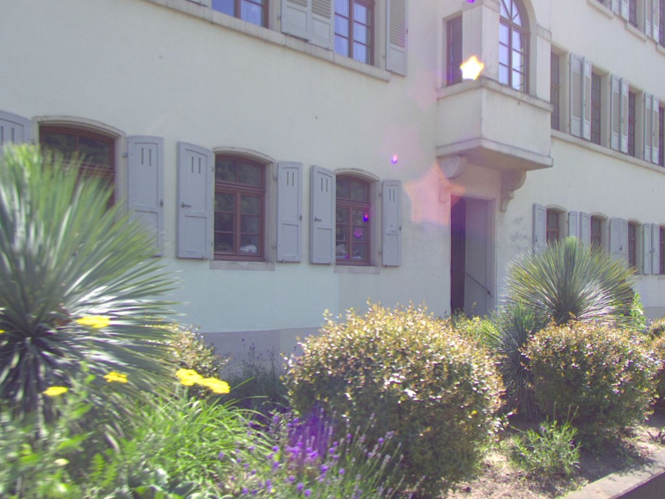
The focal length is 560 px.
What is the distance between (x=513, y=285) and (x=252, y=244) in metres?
4.01

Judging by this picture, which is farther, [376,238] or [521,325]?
[376,238]

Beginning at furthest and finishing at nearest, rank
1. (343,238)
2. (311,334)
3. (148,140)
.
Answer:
(343,238), (311,334), (148,140)

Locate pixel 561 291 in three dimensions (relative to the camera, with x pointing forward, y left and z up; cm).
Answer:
(561, -229, -40)

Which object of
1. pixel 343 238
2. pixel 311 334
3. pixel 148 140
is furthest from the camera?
pixel 343 238

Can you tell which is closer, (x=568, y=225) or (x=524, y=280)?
(x=524, y=280)

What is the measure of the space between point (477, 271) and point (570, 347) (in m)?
8.11

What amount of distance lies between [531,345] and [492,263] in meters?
7.48

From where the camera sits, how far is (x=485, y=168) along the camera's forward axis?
1163 cm

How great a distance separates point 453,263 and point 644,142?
28.0 feet

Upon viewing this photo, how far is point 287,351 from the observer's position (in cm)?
832

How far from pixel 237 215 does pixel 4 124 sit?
121 inches

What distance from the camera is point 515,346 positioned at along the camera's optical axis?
551 centimetres

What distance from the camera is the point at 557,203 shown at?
1345cm

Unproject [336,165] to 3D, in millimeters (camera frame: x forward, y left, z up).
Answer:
(9098, -67, 1289)

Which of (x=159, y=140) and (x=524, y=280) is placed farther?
(x=159, y=140)

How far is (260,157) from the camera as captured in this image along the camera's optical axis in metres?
8.29

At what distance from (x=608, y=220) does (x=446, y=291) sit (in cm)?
701

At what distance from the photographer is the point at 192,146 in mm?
7475

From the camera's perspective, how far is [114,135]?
699 centimetres

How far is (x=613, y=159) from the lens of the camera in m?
15.2

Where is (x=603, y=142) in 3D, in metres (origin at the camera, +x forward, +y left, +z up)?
(15.33, -7.31, 2.78)

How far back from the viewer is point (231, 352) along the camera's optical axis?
775cm
